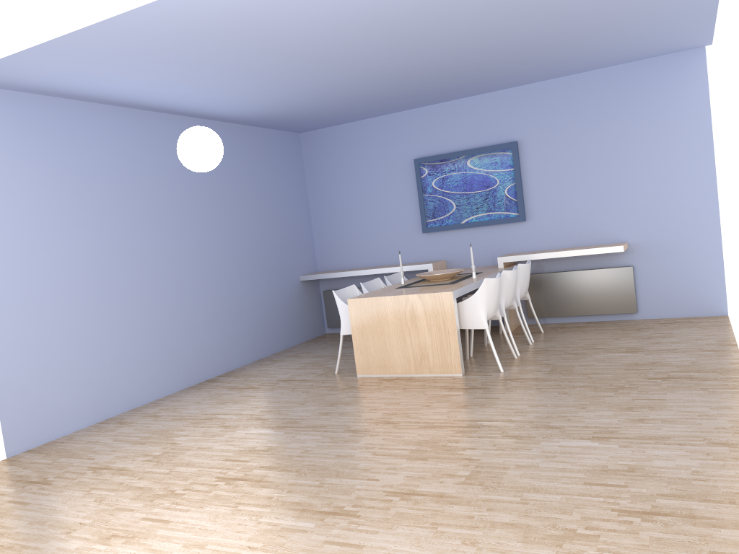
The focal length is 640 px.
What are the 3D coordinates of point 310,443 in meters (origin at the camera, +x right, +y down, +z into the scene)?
(-0.38, 1.07, 4.09)

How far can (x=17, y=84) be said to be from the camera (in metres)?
4.72

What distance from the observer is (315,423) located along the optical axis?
14.9ft

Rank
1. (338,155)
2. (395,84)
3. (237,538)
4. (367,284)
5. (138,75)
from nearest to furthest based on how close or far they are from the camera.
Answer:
(237,538) → (138,75) → (395,84) → (367,284) → (338,155)

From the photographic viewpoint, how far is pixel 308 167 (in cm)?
848

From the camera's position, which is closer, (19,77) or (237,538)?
(237,538)

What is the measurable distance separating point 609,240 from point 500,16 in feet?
10.7

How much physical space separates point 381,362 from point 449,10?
294 centimetres

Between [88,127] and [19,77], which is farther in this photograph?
[88,127]

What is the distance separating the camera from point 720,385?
4.24 m

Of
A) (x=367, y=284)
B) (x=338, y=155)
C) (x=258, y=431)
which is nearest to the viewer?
(x=258, y=431)

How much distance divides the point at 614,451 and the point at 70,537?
2.77m

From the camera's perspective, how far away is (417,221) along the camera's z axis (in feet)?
25.9

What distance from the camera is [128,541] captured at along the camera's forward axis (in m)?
3.00

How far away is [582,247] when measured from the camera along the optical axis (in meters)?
6.99

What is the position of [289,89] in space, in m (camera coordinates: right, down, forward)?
(-0.75, -1.74, 5.96)

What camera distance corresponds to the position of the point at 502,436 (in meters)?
3.79

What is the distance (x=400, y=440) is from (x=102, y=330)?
2.93 meters

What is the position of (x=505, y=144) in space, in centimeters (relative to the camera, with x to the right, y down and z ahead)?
(154, -149, 722)

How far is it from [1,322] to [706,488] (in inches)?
181

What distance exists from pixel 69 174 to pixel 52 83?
0.77m

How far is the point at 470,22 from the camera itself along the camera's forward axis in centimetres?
461

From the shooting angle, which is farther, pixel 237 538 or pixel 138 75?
pixel 138 75
